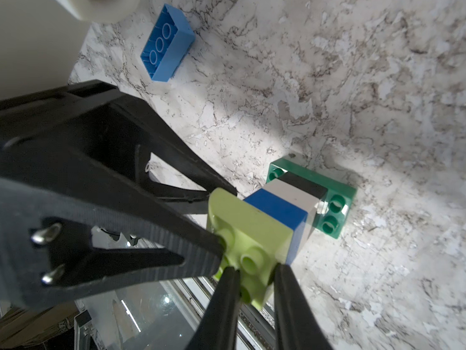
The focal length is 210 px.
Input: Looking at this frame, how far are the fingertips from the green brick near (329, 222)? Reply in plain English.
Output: The separation between the fingertips and the green brick near (329, 222) measures 3 in.
